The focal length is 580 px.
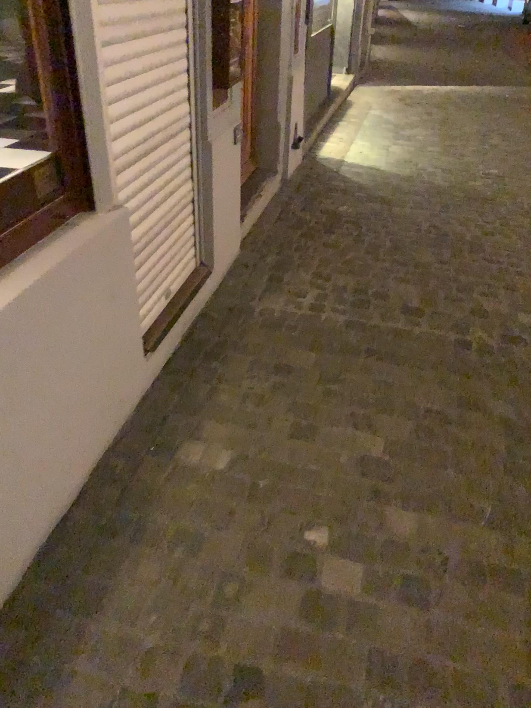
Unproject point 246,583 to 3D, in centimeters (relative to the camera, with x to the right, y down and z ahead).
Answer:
(-4, 58, 143)

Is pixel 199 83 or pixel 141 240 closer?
pixel 141 240

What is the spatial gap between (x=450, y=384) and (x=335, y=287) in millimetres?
830

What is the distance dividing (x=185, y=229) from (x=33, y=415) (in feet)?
4.05

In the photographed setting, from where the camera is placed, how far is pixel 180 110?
7.04 feet

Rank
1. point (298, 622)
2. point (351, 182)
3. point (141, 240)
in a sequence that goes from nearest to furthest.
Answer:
point (298, 622) → point (141, 240) → point (351, 182)

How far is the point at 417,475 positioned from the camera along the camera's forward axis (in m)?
1.79

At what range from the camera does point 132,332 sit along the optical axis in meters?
1.89

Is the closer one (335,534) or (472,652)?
(472,652)

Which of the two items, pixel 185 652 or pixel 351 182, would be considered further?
pixel 351 182

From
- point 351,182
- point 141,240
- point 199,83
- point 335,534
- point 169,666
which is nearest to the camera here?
point 169,666

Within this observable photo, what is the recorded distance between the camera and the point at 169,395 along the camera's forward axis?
6.70 ft

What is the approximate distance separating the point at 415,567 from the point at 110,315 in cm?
108

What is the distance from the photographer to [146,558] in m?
1.47

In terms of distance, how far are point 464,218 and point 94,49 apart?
288 centimetres

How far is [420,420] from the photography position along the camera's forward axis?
2008 millimetres

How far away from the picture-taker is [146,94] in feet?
6.08

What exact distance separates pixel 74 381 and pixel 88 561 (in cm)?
45

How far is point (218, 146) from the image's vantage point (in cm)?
254

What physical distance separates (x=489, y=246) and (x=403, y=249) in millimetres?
538

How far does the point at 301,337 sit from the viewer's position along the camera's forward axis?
95.0 inches

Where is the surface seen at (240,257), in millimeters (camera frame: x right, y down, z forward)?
(-123, -462, 3033)

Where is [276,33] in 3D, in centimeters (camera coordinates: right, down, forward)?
(7, -191, 357)
